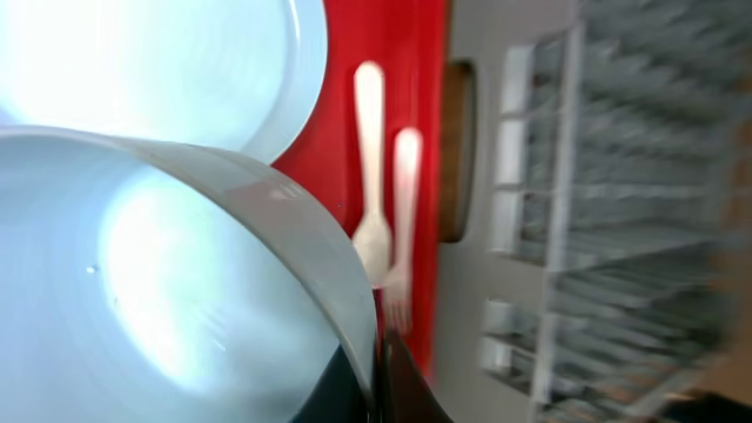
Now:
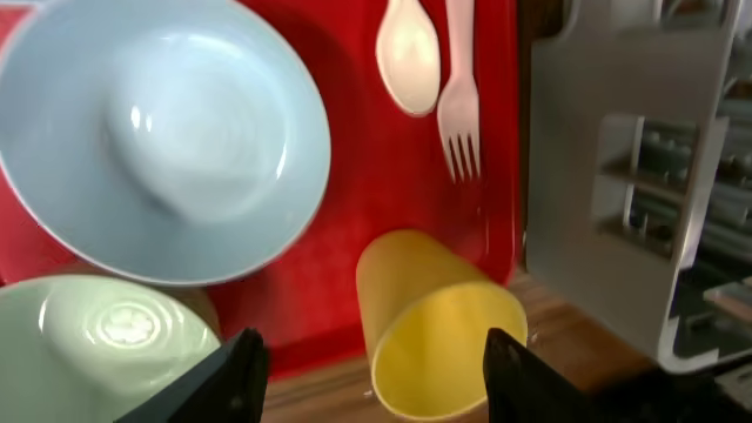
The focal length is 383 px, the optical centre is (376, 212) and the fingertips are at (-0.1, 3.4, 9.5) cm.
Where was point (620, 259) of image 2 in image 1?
[501, 395]
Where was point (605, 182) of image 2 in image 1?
[490, 342]
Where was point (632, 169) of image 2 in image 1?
[506, 335]
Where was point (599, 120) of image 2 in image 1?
[485, 301]
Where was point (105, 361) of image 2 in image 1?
out of view
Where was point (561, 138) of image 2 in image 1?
[459, 308]
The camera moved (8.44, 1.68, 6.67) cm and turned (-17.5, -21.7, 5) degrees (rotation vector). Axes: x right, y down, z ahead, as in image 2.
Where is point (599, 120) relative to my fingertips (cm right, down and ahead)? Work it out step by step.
Match in image 1: (485, 301)
Lens distortion: small
Without the rotation = (485, 301) rotated by (17.5, 21.7, -5) degrees = (670, 168)
Disparity in x = 670 - 599 = 71 px
Pixels from centre = 670 - 376 = 294 px
Depth = (focal length * move right - pixels from centre * move ahead) / disparity = (383 * 8.44 - 294 * 6.67) / 71 = (3232.52 - 1960.98) / 71 = 1271.54 / 71 = 17.9 cm
Right of the camera ≈ 10.6 cm
Down from the camera ≈ -4.4 cm
Offset = (right, down, depth) - fingertips = (10.6, -4.4, 17.9) - (-0.1, 3.4, 9.5) = (10.7, -7.8, 8.4) cm
If I closed now, would that point be between the fingertips? no
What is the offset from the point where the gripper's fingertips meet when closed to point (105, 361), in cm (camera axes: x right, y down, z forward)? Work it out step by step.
Match in image 1: out of view, so can't triangulate
Estimated depth ≈ 20.2 cm
Right of the camera ≈ -14.5 cm
Down from the camera ≈ 8.0 cm
Offset = (right, down, depth) - fingertips = (-14.5, 8.0, 20.2) - (-0.1, 3.4, 9.5) = (-14.4, 4.6, 10.7) cm
If I closed now, would that point be between the fingertips? no
